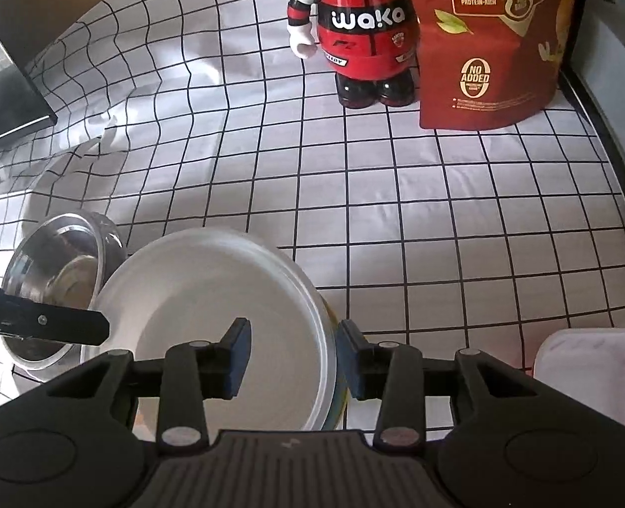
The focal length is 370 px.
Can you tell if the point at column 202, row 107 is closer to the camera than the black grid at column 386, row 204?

nope

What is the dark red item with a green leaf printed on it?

It is a packaging pouch.

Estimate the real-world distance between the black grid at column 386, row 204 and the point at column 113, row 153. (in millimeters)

361 mm

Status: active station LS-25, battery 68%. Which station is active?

The active station is LS-25.

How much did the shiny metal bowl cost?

I can't tell what the metal bowl cost from a photo.

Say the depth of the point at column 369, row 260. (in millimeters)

The camera is 317 mm from the point at column 369, row 260.

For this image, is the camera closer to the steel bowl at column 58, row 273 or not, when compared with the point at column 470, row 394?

nope

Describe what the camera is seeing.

A black gripper reaches over a white cloth with a dark grid pattern. A large round white dish sits in front of it, with a shiny metal bowl to the left and part of a pale tray-like item to the right. A red and black figure and a dark red pouch stand at the far side.

